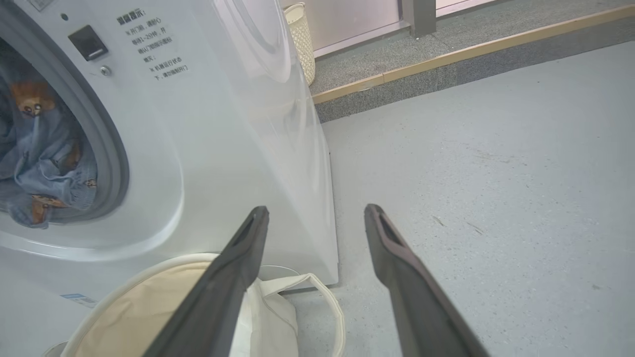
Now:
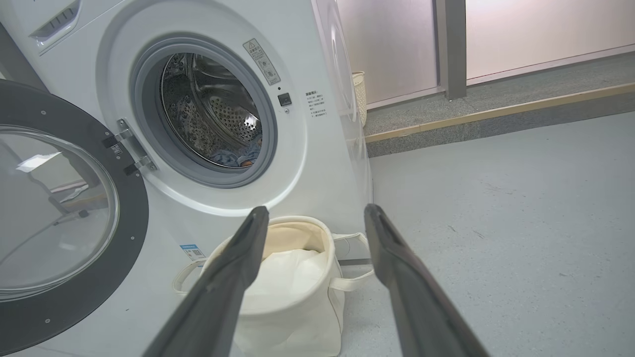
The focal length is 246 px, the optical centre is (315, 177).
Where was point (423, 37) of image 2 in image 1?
out of view
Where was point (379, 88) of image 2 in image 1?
[328, 26]
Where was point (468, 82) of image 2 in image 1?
[438, 13]
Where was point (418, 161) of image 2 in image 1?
[384, 123]
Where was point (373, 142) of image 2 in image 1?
[326, 101]
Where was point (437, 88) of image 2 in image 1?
[400, 23]
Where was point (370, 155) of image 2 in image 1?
[323, 120]
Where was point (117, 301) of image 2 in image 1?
out of view
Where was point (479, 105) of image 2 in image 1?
[454, 42]
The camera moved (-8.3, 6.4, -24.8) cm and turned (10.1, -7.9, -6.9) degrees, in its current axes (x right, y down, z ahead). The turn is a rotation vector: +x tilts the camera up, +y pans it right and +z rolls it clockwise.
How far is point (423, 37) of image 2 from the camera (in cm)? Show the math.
In image 1: out of view, so can't triangulate
Depth by eye: about 119.2 cm
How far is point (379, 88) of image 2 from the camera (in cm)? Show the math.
In image 1: (328, 26)
Lens distortion: small
With the camera's turn undone = (328, 26) rotated by (-10.1, 7.9, 6.9) degrees = (374, 82)
Disparity in y = 82 - 88 = -6 px, too small to triangulate
Depth by eye: about 135.6 cm
